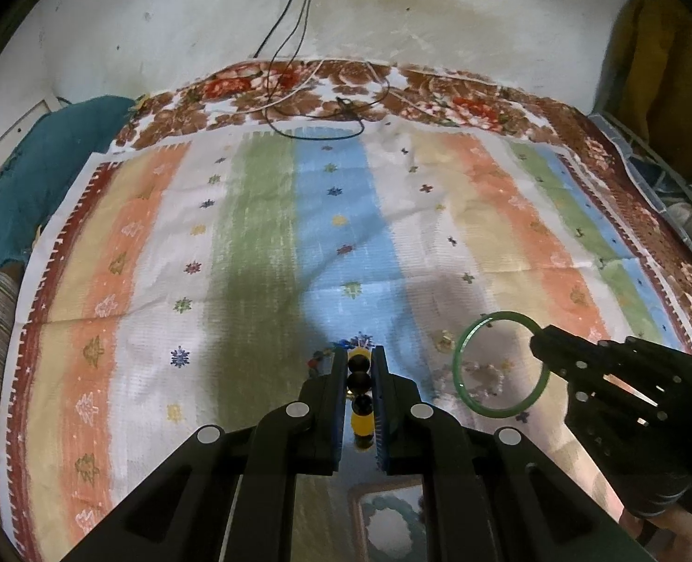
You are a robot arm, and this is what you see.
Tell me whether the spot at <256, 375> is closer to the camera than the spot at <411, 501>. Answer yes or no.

no

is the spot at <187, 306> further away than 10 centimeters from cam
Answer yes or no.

yes

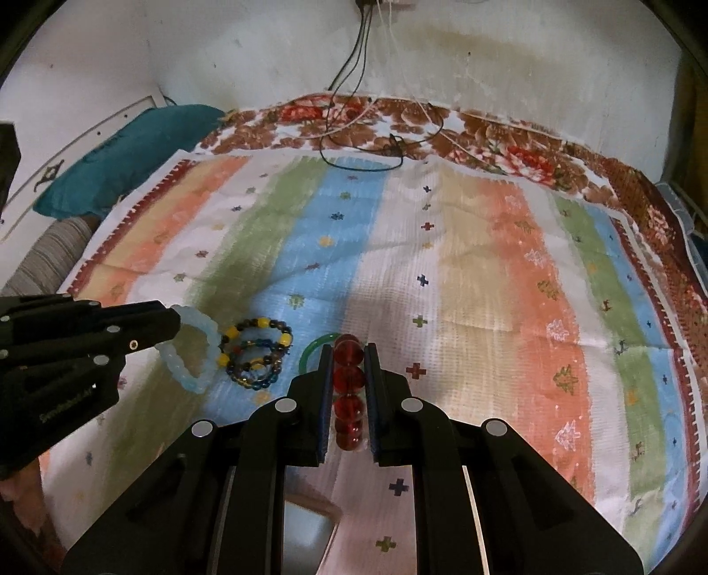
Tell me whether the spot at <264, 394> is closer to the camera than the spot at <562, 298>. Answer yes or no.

yes

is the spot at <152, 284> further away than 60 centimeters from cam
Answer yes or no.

no

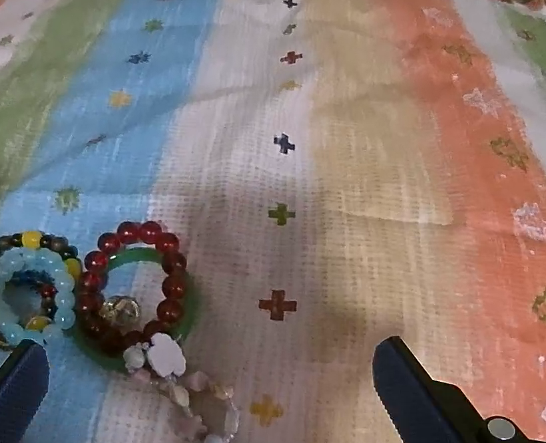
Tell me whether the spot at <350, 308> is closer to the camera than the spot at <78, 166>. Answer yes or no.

yes

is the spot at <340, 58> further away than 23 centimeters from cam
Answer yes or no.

yes

